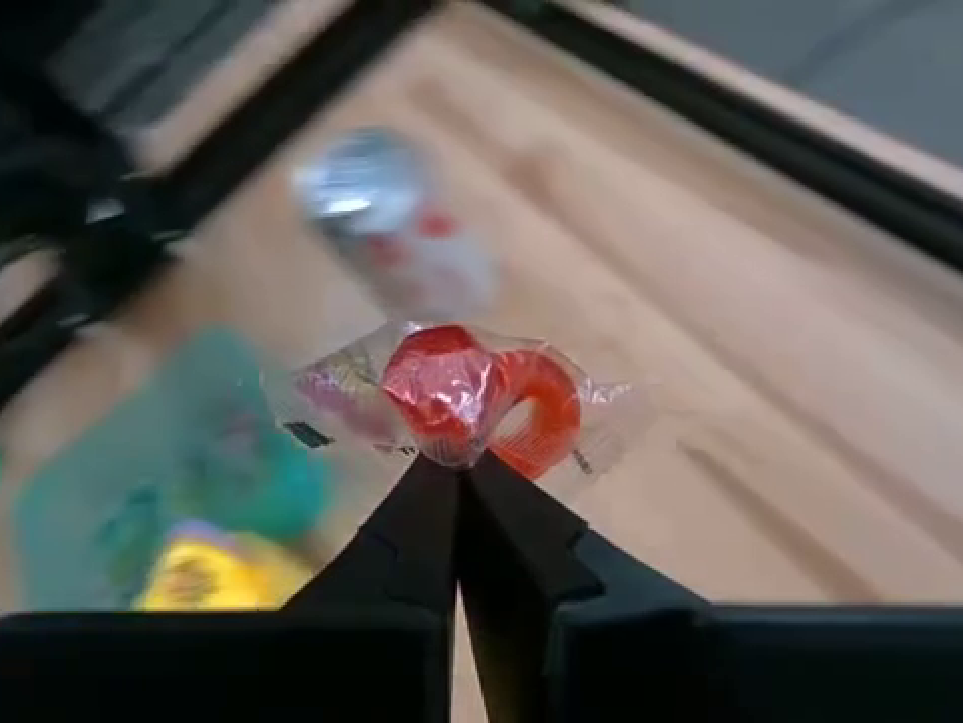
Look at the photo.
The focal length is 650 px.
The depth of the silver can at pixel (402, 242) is 12.4 inches.
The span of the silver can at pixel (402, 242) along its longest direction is 4.7 inches.
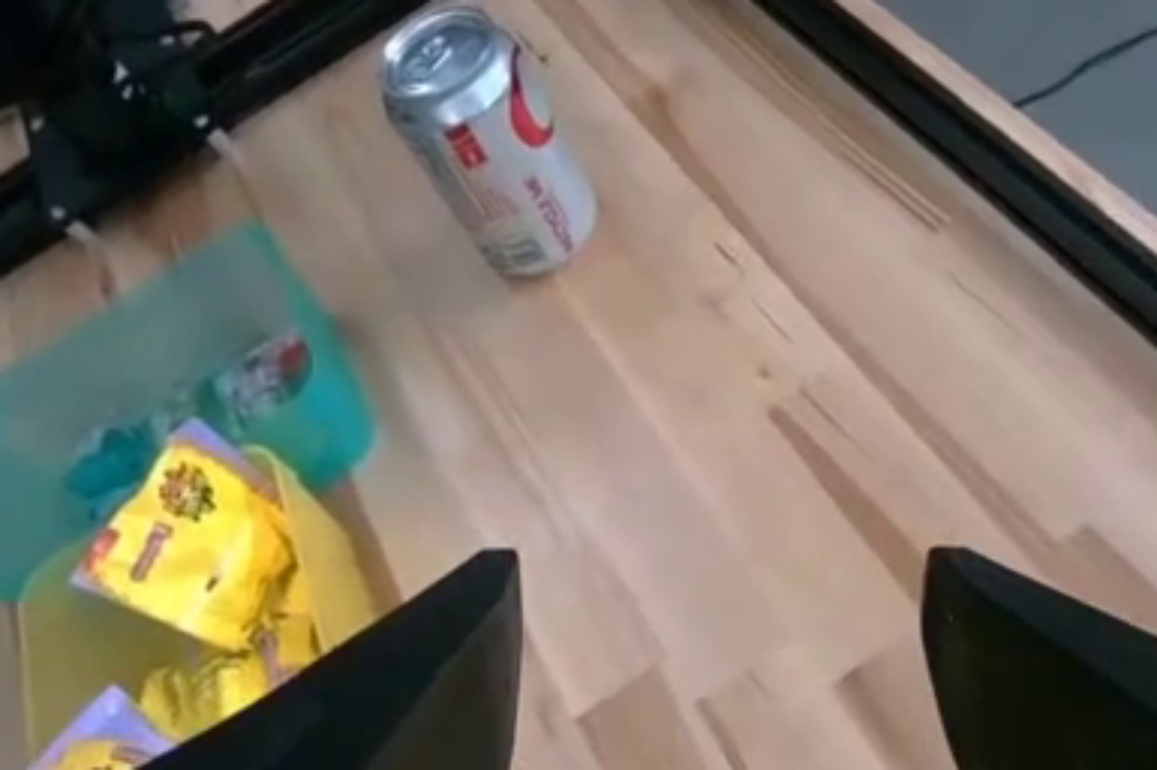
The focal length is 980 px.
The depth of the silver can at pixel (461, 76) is 15.8 inches.
